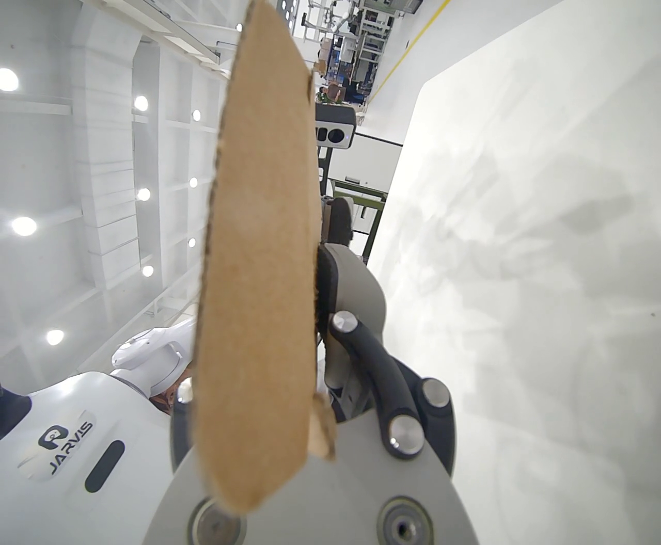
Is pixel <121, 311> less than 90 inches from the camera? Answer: nope
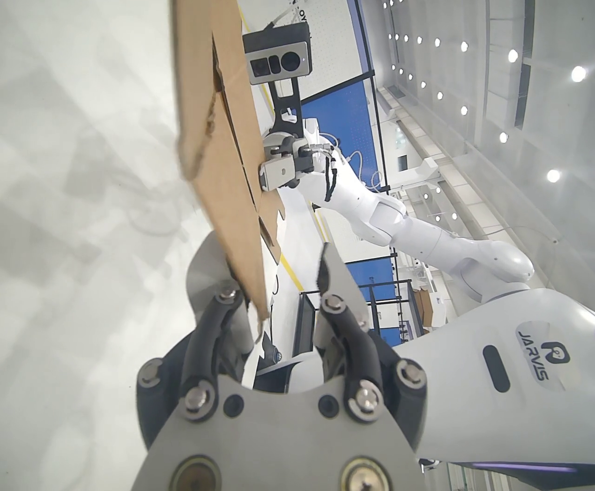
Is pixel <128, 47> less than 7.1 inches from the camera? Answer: nope
